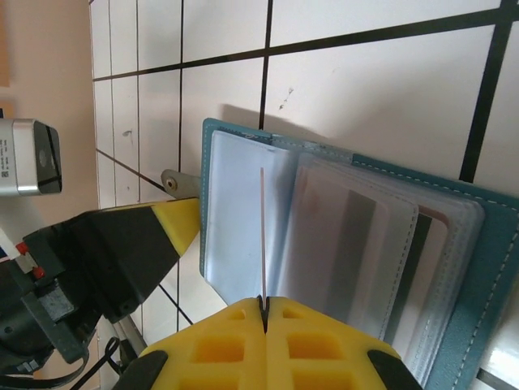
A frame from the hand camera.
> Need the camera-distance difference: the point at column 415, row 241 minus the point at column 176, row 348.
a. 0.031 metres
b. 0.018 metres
a. 0.031 metres
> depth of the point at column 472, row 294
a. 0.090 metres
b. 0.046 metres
a. 0.090 metres
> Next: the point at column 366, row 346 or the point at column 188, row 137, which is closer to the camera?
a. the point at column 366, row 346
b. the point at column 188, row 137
a. the point at column 366, row 346
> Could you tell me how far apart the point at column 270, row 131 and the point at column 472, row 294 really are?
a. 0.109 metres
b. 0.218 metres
a. 0.109 metres
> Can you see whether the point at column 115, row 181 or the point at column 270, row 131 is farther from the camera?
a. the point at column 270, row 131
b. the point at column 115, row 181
b. the point at column 115, row 181
